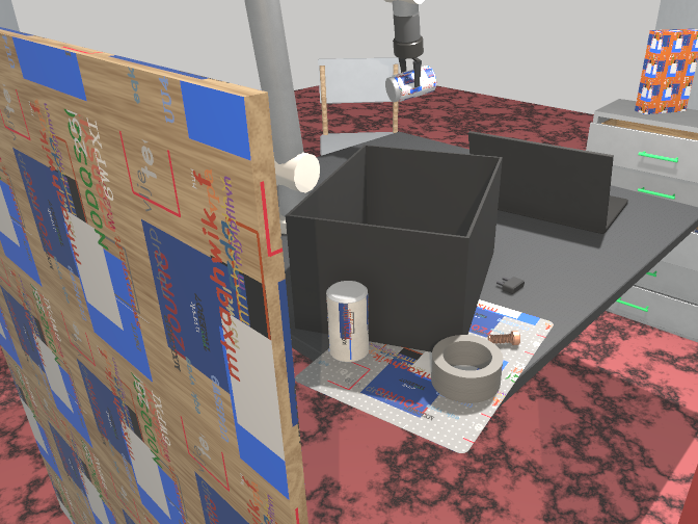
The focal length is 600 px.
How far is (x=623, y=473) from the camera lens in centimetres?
171.9

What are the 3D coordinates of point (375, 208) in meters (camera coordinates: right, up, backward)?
(0.061, 0.122, -1.369)

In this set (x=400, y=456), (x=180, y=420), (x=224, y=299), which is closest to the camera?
(x=224, y=299)

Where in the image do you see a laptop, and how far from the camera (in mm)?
[553, 182], 1374 mm

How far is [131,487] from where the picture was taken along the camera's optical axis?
1045 mm

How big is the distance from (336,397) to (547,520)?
1.01m

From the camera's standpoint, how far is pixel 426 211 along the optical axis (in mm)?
1329

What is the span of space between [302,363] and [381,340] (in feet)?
4.14

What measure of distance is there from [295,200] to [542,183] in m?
0.58

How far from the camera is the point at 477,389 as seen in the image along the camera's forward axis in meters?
0.88

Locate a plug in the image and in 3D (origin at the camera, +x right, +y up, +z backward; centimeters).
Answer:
[511, 284], at (32.0, -4.4, -116.5)

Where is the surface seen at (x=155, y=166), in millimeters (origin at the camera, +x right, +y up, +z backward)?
(-171, 84, -547)

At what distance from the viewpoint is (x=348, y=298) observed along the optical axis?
93.6 cm

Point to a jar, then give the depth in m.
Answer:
(406, 84), 1.677 m

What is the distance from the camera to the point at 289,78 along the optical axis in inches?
50.48

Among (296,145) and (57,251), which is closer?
(57,251)

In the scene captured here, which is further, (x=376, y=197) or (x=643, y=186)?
(x=643, y=186)

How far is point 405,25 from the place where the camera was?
62.19 inches

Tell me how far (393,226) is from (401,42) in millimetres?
564

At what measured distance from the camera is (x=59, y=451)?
1.41 metres

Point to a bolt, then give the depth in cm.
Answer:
(506, 338), 100.6 cm
